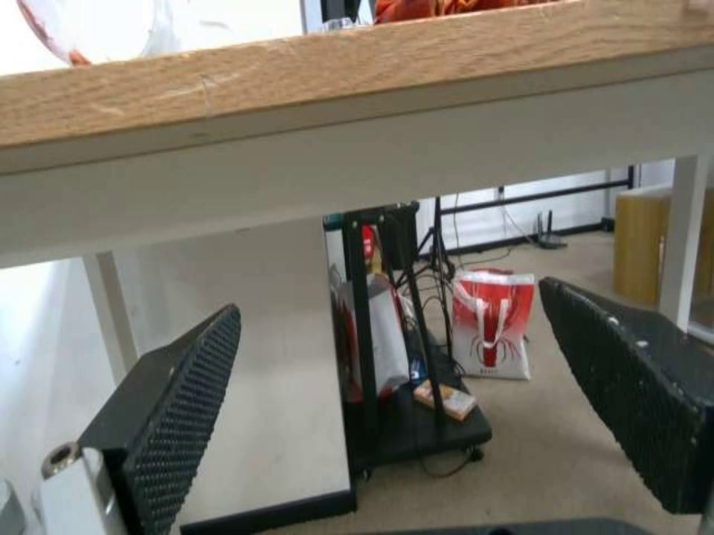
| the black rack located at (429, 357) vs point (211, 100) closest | point (211, 100) |
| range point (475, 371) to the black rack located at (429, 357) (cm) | 47 |
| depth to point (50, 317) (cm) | 81 |
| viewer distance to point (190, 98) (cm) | 15 |
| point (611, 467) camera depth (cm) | 98 |
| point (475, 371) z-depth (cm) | 142 |
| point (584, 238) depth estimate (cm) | 303 |
